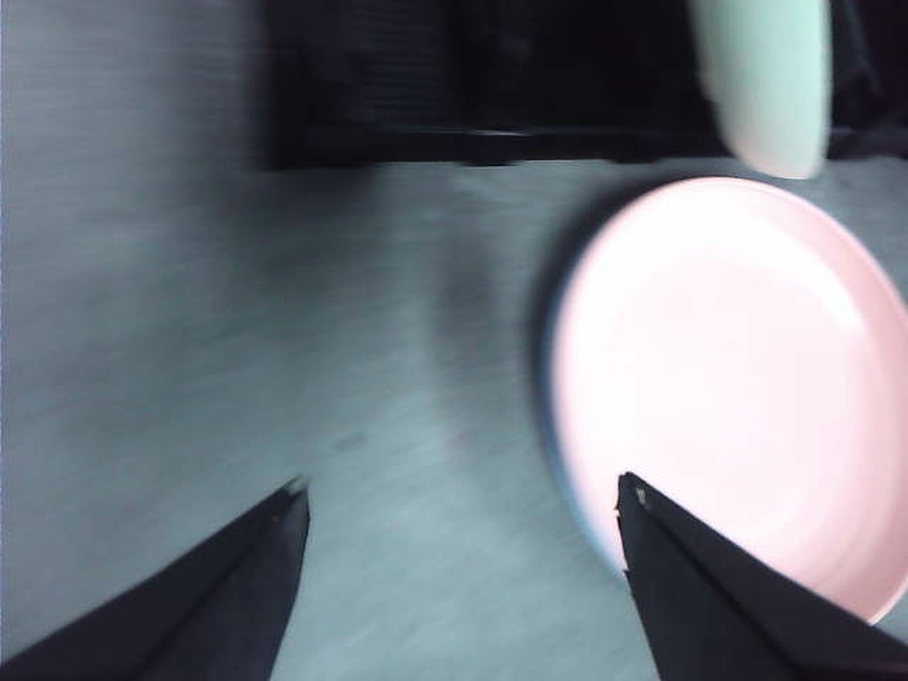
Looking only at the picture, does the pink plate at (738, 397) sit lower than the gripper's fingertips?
no
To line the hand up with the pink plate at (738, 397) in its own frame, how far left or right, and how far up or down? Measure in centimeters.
right 12.9, down 6.2
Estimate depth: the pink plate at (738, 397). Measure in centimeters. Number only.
30.7
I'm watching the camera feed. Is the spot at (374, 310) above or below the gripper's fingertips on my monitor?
above
